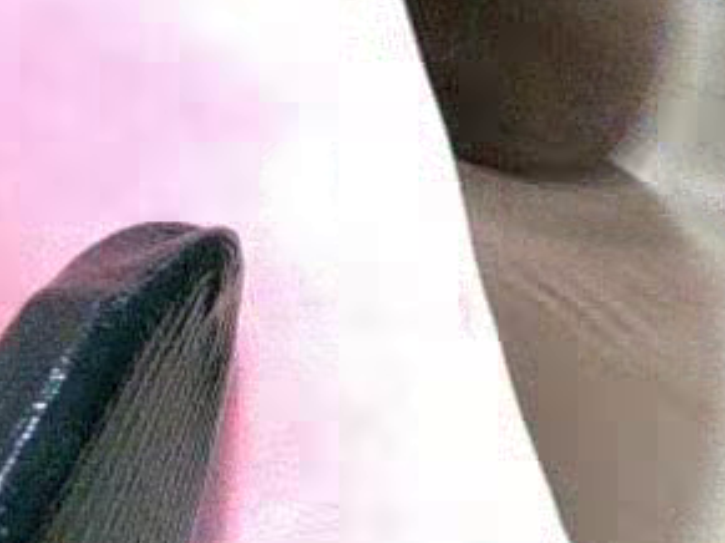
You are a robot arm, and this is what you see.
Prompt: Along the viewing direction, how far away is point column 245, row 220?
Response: 13.2 cm

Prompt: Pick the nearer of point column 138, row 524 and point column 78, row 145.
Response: point column 138, row 524

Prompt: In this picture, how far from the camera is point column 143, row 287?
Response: 8.3 cm

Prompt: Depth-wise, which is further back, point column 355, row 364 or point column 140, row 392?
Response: point column 355, row 364

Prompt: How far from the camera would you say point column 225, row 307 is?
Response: 10.2 cm

